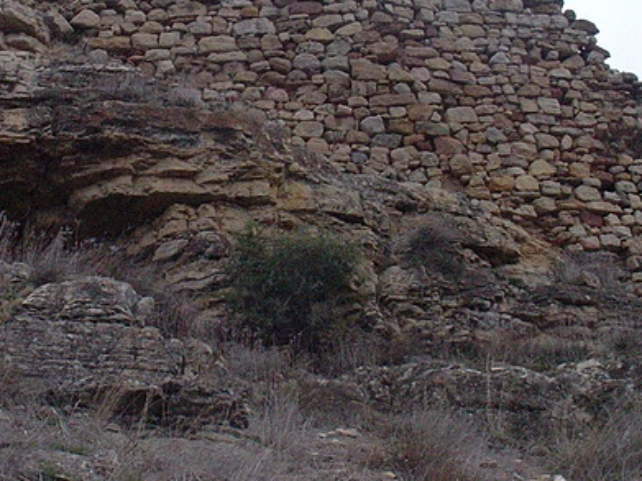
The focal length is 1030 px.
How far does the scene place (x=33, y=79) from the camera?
8.29 m

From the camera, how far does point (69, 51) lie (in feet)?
32.8

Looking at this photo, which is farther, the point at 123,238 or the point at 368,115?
the point at 368,115

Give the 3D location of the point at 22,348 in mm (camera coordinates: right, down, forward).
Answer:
(-1600, 584, 5464)

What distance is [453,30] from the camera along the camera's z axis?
37.9ft

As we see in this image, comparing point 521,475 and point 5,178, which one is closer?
point 521,475

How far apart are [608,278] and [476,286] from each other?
193cm

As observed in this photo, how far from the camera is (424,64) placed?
11203mm

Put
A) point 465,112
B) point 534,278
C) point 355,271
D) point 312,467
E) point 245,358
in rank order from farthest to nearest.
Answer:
1. point 465,112
2. point 534,278
3. point 355,271
4. point 245,358
5. point 312,467

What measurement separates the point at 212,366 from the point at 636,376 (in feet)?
9.02

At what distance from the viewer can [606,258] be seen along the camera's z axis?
10.5 m

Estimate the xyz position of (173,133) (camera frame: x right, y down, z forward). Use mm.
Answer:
(-1185, -856, 8203)

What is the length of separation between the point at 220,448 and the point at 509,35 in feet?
26.2

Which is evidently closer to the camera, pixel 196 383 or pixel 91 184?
pixel 196 383

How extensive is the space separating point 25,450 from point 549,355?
14.3 ft

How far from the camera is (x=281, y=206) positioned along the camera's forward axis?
8355 millimetres

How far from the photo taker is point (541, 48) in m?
11.8

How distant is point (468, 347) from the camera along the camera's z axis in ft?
26.1

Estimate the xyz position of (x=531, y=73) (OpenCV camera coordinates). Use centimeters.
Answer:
(230, -185, 1156)

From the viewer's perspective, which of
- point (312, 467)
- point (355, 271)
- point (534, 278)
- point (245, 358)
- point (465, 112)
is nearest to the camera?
point (312, 467)

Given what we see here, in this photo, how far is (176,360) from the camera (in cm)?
572

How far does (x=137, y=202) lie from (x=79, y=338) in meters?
2.49

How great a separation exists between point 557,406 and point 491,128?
5.06 m
